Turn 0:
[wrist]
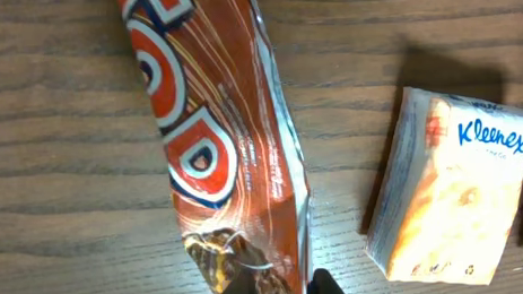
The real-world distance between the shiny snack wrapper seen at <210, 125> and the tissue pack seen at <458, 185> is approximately 87 mm.
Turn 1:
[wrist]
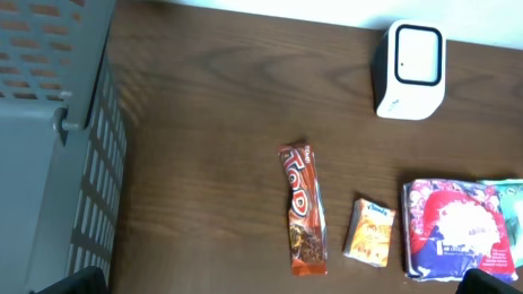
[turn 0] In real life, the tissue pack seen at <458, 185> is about 73 mm long.
